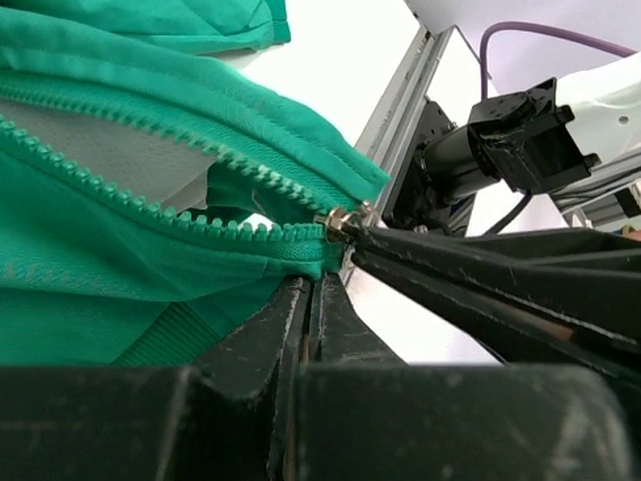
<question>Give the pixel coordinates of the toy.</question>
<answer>I don't see any toy in this image.</answer>
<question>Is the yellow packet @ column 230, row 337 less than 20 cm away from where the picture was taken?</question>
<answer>I don't see a yellow packet.</answer>
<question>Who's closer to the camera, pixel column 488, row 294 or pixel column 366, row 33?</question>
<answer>Pixel column 488, row 294 is the nearer one.</answer>
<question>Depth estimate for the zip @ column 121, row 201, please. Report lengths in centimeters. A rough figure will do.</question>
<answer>Somewhere near 13 cm.</answer>
